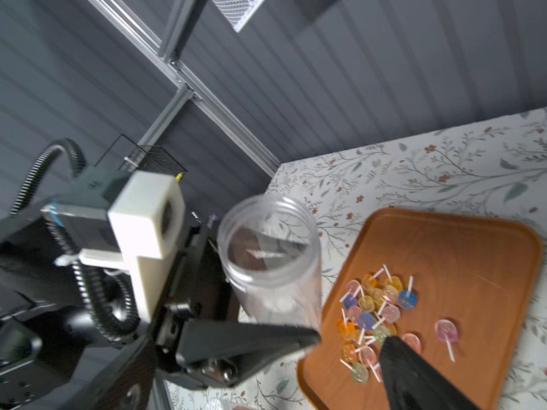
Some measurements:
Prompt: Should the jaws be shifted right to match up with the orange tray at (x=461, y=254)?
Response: Yes.

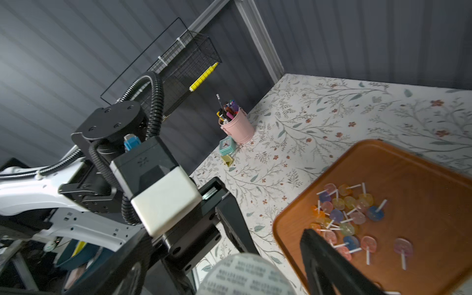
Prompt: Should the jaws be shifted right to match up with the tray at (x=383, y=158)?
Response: Yes.

